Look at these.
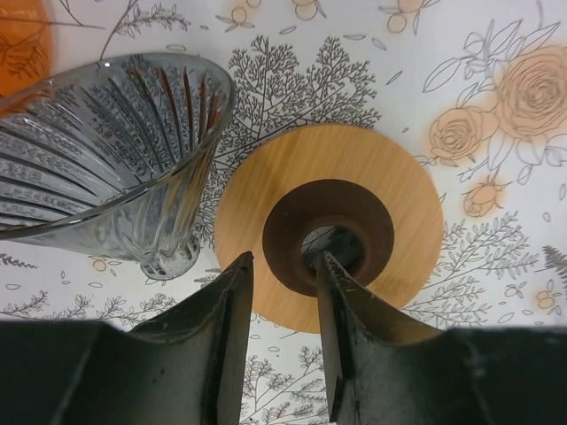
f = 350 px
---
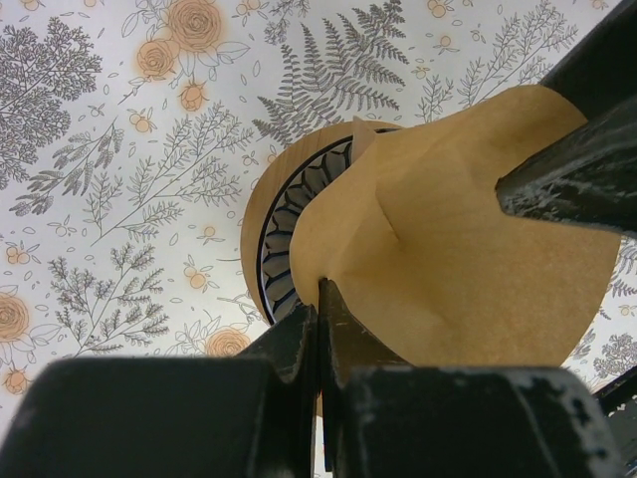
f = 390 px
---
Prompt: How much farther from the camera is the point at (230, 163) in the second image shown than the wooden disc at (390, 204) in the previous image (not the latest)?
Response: 0.140 meters

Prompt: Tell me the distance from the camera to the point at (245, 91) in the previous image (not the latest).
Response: 0.168 meters

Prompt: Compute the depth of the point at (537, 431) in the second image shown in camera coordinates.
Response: 0.030 meters

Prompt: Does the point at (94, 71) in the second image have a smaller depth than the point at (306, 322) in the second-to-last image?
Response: no

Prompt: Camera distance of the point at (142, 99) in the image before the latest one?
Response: 0.170 meters

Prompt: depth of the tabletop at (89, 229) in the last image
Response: 0.310 meters

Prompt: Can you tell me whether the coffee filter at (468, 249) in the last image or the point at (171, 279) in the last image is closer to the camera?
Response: the coffee filter at (468, 249) in the last image

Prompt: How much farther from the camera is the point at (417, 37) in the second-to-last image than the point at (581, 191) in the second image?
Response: 0.065 meters

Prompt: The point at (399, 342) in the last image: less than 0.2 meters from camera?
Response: yes

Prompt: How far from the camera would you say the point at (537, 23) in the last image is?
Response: 0.326 meters

